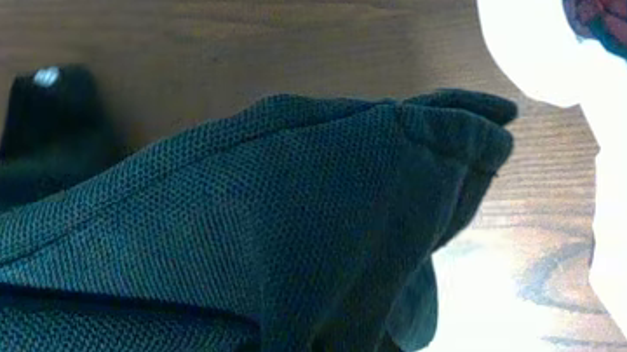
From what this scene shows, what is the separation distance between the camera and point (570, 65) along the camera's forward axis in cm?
39.1

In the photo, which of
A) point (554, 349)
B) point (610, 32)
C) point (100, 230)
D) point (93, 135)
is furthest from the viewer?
point (93, 135)

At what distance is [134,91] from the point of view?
0.483 meters

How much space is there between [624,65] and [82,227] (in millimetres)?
371

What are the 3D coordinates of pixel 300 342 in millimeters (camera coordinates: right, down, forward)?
(-2, 27, 92)

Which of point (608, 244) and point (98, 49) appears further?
point (98, 49)

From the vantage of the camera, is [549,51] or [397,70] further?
[397,70]

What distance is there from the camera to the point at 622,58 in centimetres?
37.0

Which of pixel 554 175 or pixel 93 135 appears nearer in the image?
pixel 554 175

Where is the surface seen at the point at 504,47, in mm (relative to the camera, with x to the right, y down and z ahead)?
(137, -93, 416)

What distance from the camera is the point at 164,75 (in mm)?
478

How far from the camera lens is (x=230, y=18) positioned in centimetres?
46.8

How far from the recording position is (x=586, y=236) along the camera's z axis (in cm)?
40.5

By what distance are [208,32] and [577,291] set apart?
34.6cm

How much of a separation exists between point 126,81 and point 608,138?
379 mm

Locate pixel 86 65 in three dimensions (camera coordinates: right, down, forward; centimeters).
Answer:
(-20.3, -9.9, 49.4)

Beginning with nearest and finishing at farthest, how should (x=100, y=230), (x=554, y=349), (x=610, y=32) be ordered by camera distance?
(x=100, y=230), (x=610, y=32), (x=554, y=349)

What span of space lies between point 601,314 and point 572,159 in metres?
0.109

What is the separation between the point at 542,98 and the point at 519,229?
0.309 ft

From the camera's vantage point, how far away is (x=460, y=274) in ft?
1.384

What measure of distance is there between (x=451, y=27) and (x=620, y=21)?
0.112 m

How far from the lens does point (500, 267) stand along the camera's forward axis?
1.365 feet

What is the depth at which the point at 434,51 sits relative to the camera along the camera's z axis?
0.433 metres
